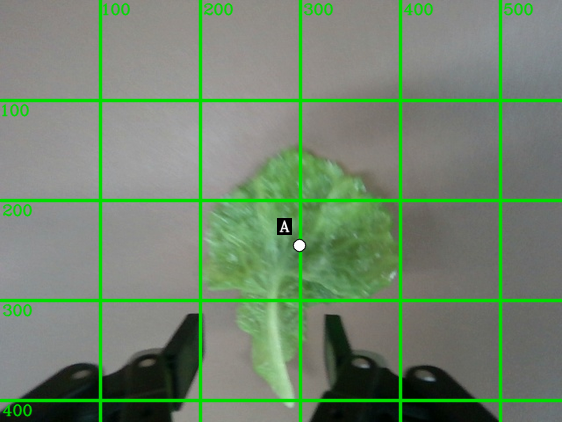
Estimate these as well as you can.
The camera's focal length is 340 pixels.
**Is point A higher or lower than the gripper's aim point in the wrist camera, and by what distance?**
Up 3.7 centimetres

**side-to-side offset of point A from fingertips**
Right 2.0 centimetres

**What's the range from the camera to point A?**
22.0 centimetres

